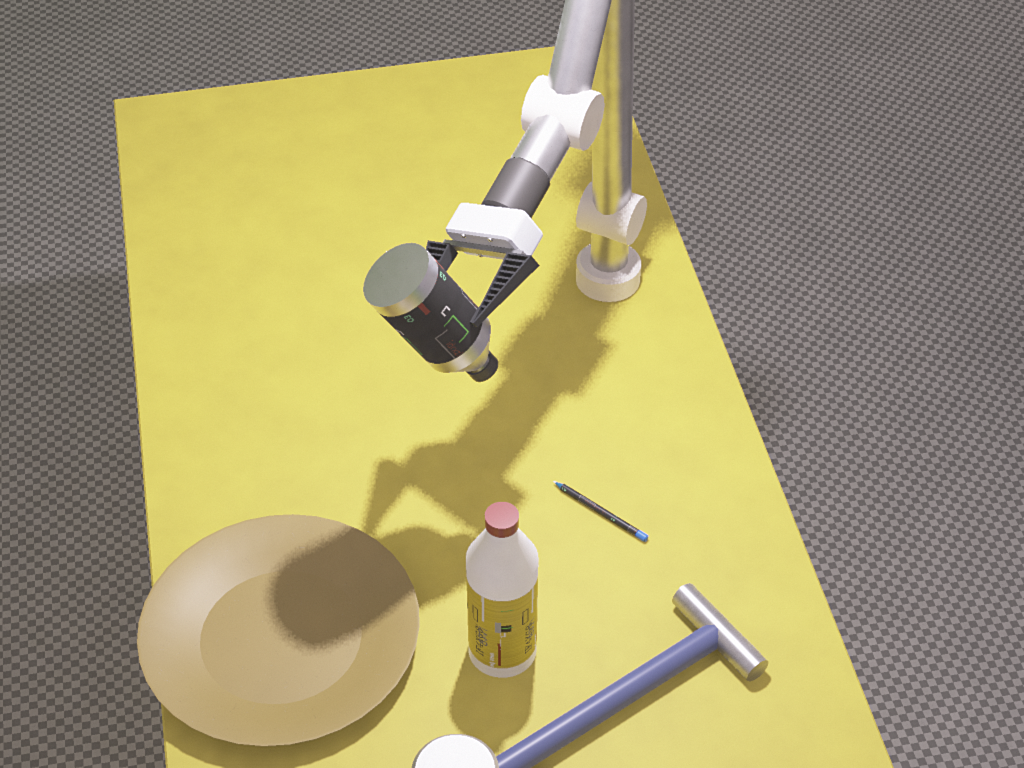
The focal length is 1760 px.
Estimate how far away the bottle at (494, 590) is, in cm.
158.4
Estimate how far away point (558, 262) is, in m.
2.050
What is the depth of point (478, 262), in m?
2.050
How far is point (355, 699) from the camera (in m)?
1.623
